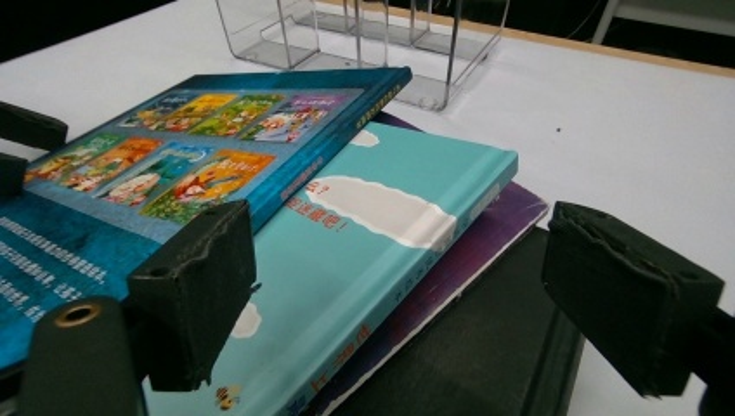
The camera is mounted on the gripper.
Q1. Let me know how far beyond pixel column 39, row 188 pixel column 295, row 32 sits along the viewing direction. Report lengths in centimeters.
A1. around 15.7 cm

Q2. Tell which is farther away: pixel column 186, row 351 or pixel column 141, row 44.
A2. pixel column 141, row 44

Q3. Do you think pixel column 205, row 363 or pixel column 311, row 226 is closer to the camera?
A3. pixel column 205, row 363

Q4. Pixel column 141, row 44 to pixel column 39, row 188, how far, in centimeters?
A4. around 29.0 cm

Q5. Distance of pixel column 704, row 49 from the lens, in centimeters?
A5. around 162.7 cm

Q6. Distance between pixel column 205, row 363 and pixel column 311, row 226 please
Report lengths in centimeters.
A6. around 7.9 cm

